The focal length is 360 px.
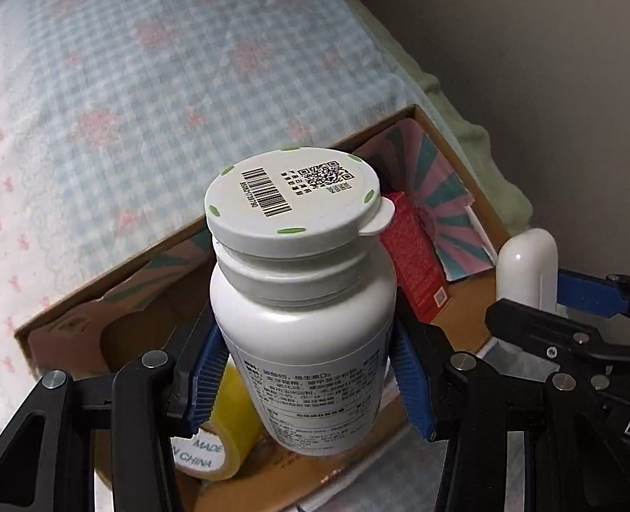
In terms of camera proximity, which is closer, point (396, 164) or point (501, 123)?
point (396, 164)

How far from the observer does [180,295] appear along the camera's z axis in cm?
27.1

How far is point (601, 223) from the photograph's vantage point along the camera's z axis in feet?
1.365

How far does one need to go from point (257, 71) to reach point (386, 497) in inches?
17.14

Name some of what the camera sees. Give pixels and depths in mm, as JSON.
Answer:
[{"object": "white plastic pill bottle", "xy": [304, 328], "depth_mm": 77}, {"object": "yellow tape roll", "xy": [225, 418], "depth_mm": 192}, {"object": "bed", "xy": [78, 79], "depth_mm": 272}]

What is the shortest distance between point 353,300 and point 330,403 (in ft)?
0.120

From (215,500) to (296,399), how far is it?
193 millimetres

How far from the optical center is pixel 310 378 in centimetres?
8.5

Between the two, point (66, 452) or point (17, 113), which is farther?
point (17, 113)

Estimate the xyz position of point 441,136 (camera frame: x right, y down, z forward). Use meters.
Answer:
(0.092, -0.084, 0.237)

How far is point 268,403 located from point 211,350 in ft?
0.091

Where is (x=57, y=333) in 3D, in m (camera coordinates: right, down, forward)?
(-0.166, 0.058, 0.186)

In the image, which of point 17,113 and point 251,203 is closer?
point 251,203

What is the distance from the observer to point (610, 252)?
42.1 cm

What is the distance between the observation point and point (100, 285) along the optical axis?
175 millimetres

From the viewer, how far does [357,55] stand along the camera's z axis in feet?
1.154

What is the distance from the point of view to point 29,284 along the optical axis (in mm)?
240

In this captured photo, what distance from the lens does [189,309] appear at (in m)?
0.272
